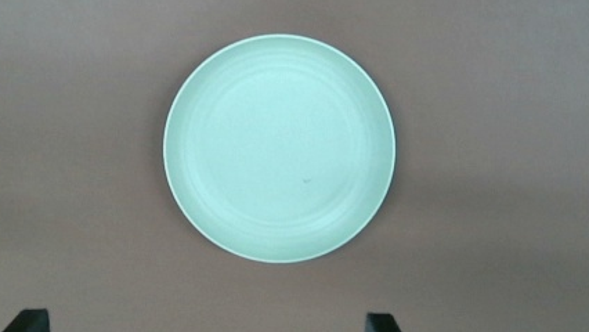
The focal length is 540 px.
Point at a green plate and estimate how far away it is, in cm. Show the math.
Position in the image: (279, 150)
Endpoints: (163, 149), (396, 149)
Size in pixels = 396 - 163 = 233 px
True size ≈ 22.9 cm
Depth = focal length * true size / size in pixels = 540 * 22.9 / 233 = 53.1 cm
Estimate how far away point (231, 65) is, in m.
0.53
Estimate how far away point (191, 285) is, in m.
0.58
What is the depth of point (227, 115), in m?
0.54
